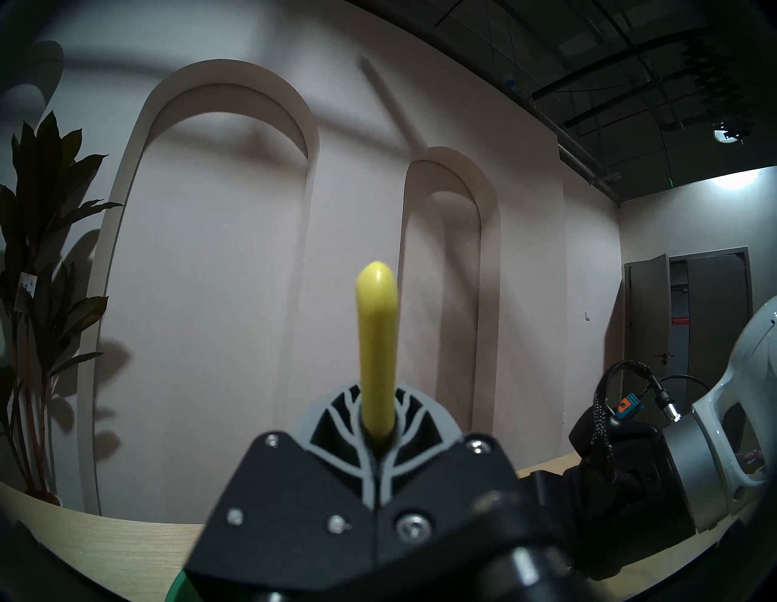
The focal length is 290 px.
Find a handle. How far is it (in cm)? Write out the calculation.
Location: (376, 285)
Edge pixels: (359, 357), (396, 355)
Size in the image = √((396 - 359)² + (357 - 355)²) = 37 px
Real size ≈ 1.0 cm
Distance from the camera = focal length × real size / size in the image = 290 × 1.0 / 37 = 7.8 cm
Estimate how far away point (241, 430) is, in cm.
127.7
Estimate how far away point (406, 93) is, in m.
1.691
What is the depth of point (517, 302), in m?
2.001
